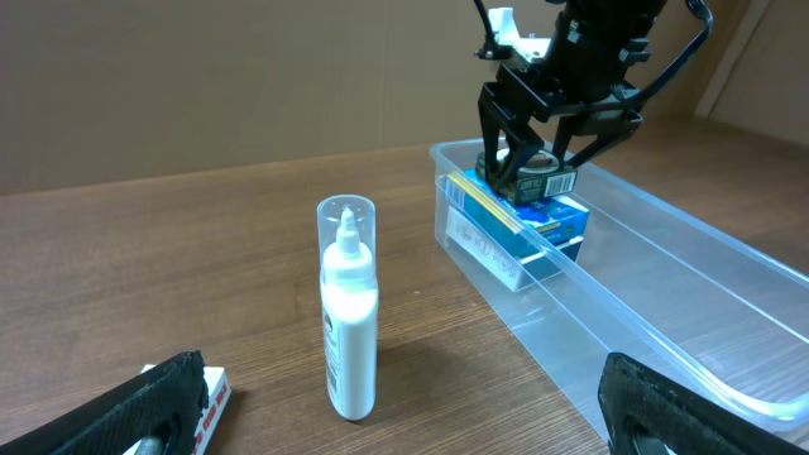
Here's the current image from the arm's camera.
To get the container at (670, 296) centred in the shot as soon as possible, should the camera turn right or left? -> Right.
Compared with panning right, does panning the camera left carry more or less chance of the container at (670, 296) blocking the middle of the view? -> Less.
